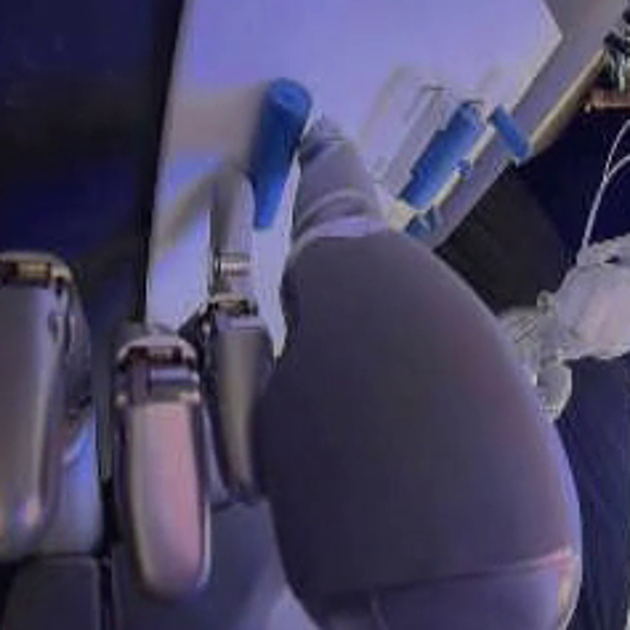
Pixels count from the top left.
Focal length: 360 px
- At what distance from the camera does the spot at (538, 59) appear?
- 10.7in.
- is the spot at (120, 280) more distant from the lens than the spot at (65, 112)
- Yes.
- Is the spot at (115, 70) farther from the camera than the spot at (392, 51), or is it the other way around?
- The spot at (392, 51).
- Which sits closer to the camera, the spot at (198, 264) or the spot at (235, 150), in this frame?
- The spot at (235, 150).
